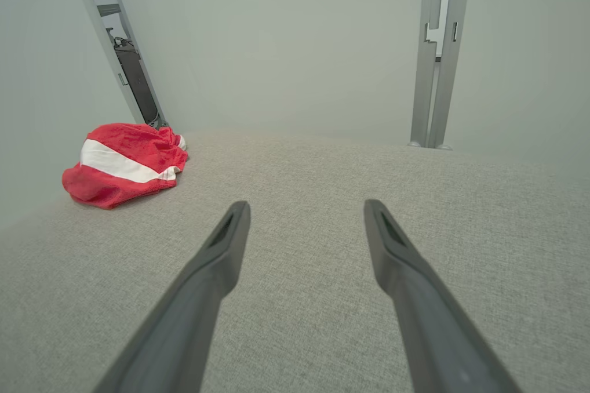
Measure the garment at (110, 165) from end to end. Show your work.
Real size ≈ 18.8 cm
Edges: (62, 182), (183, 140)
Apparent size = √((183 - 62)² + (182 - 140)²) = 128 px
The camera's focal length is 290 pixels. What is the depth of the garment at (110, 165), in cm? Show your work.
Distance from the camera = focal length × real size / apparent size = 290 × 18.8 / 128 = 42.6 cm
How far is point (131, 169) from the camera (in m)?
0.39
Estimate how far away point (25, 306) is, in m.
0.27
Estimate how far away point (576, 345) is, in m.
0.16
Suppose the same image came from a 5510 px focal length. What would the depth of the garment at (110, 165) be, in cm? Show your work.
Distance from the camera = focal length × real size / apparent size = 5510 × 18.8 / 128 = 809.3 cm
